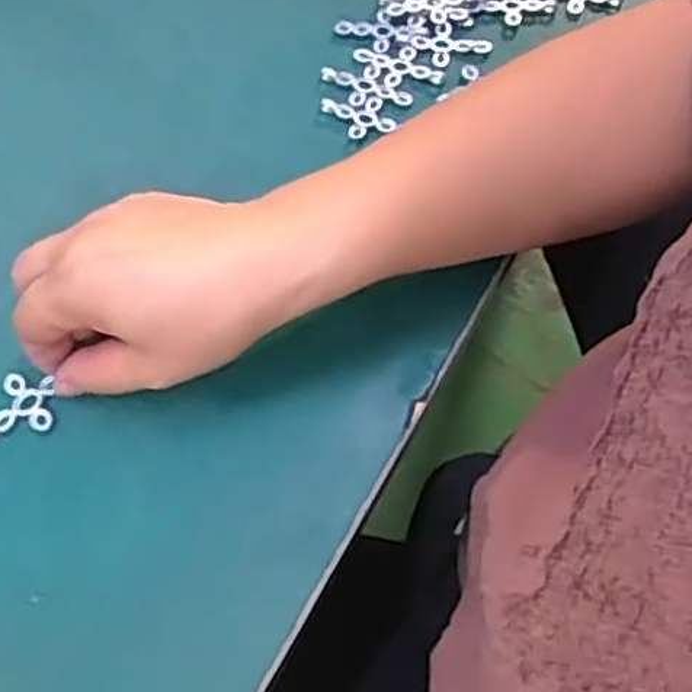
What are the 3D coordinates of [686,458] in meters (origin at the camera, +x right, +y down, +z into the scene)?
(0.095, 0.030, 0.244)

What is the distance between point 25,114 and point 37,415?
0.521 feet

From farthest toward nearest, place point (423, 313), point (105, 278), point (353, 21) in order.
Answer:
point (353, 21) → point (423, 313) → point (105, 278)

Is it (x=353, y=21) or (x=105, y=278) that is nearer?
(x=105, y=278)

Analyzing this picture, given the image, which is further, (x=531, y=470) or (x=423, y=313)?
(x=423, y=313)

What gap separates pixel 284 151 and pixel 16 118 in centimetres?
13.5

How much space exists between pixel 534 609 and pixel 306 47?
0.310 meters

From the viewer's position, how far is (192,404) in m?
0.372

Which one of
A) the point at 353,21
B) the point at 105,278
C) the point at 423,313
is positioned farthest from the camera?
the point at 353,21

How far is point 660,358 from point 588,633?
0.082m

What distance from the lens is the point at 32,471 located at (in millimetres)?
359

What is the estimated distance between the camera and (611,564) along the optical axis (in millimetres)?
243

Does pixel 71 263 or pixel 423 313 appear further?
pixel 423 313

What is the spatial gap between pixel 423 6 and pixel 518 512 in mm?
277

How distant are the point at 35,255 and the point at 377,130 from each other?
172mm

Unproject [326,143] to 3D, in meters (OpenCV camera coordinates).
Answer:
(-0.010, -0.101, 0.420)

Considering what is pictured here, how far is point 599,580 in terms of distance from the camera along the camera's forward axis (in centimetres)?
24.5

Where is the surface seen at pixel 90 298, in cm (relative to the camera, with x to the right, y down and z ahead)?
(-9.1, -1.8, 31.5)

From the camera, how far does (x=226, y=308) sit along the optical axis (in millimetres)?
319

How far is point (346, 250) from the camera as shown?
1.050 ft

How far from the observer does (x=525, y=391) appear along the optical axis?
44.18 inches

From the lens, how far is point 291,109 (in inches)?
17.11

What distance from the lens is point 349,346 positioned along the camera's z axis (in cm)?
38.0
